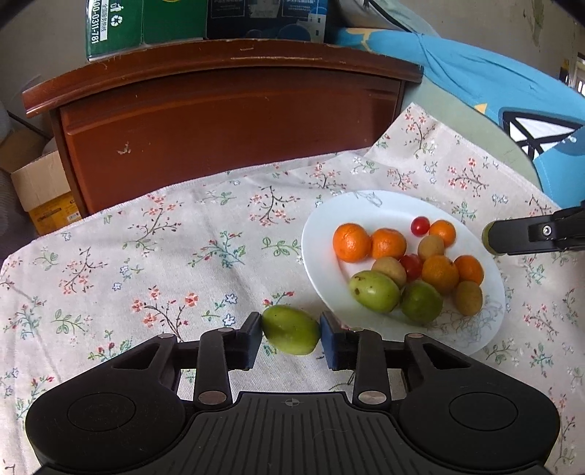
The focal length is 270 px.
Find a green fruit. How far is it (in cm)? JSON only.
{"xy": [290, 330], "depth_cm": 13.8}
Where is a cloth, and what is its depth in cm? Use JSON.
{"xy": [146, 255], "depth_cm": 21.7}
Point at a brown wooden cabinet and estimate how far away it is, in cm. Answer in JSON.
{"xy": [227, 121], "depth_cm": 26.1}
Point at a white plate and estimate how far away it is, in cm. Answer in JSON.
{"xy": [318, 234], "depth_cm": 23.9}
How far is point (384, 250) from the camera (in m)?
0.216
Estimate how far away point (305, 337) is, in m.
0.138
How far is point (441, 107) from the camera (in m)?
0.309
